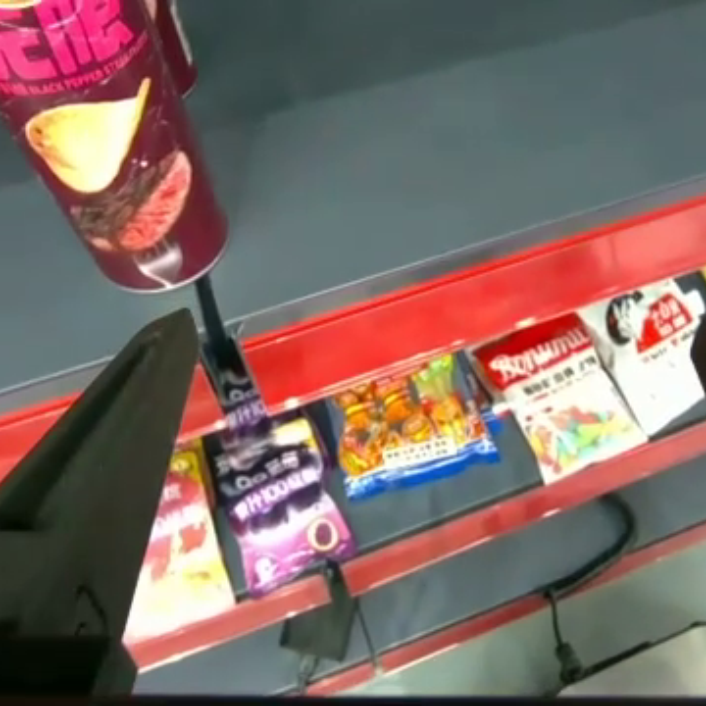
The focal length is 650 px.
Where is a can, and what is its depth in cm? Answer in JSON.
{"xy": [63, 55], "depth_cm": 20.4}
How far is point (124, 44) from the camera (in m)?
0.213
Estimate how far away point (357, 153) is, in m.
0.342
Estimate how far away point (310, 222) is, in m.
0.317
